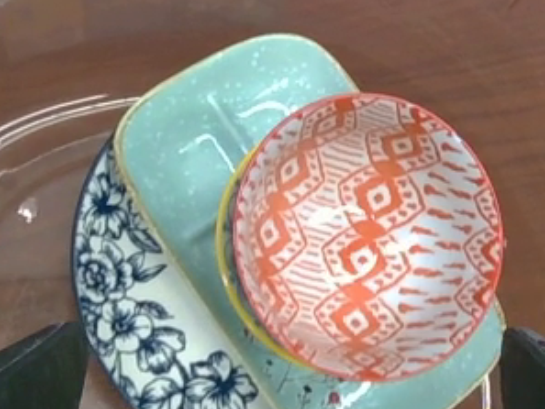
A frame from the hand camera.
<question>From the camera's point of view, is the point at column 90, row 312 or the point at column 314, row 365 farther away?</question>
<answer>The point at column 90, row 312</answer>
<question>In this picture, how far from the camera is the point at column 259, row 270? A rough figure will do.</question>
<answer>Approx. 30 centimetres</answer>
<question>Quick one: the point at column 415, row 92 nearer the lens than the point at column 344, row 243?</question>
<answer>No</answer>
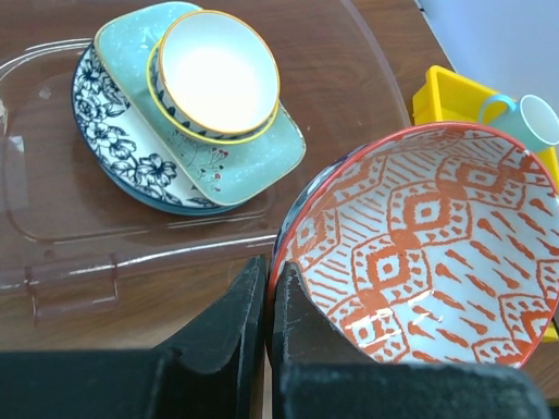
<question>From the camera's point of view, is the point at column 369, row 268 or the point at column 281, row 140 farther away?</question>
<answer>The point at column 281, row 140</answer>
<question>In this picture, how far from the camera is the point at column 510, row 231? A rough figure will do.</question>
<answer>Approx. 16 centimetres</answer>
<question>Quick one: the point at column 222, row 220 nearer the lens than the point at column 158, row 190?</question>
<answer>No</answer>
